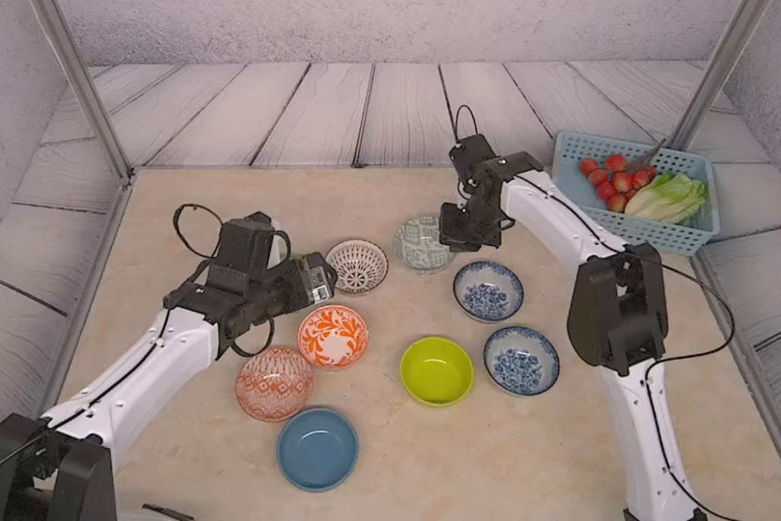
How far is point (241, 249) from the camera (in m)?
0.662
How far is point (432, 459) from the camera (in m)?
0.849
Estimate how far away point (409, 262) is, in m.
1.042
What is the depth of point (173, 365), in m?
0.537
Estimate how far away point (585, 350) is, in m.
0.647
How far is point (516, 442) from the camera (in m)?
0.864
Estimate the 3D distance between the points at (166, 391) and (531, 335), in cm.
60.1
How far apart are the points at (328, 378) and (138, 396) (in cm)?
47.4
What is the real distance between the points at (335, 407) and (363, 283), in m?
0.228
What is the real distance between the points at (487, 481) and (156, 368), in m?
0.540
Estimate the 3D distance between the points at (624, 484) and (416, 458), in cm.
29.0
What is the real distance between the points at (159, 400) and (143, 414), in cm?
2.4
